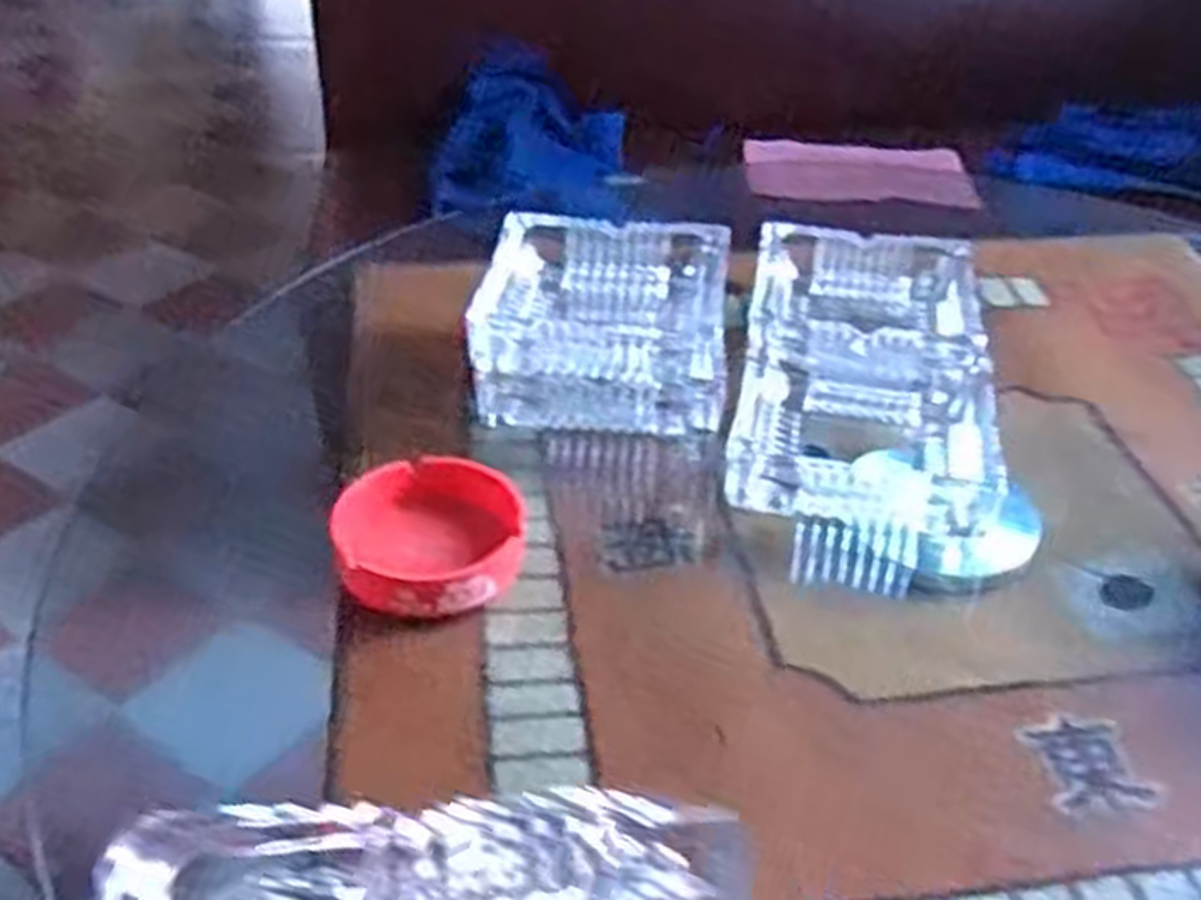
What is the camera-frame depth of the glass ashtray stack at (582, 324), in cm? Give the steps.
Opposite edges: (465, 327), (725, 327)
Physical size across the line of sight ≈ 16.8 cm
Size in the image = 725 − 465 = 260 px
Focal length ≈ 1200 px
Depth = focal length × physical size / size in the image = 1200 × 16.8 / 260 = 77.5 cm
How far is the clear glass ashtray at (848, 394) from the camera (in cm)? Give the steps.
Opposite edges: (854, 232), (854, 523)
Physical size across the line of sight ≈ 18.8 cm
Size in the image = 523 − 232 = 291 px
Depth = focal length × physical size / size in the image = 1200 × 18.8 / 291 = 77.5 cm
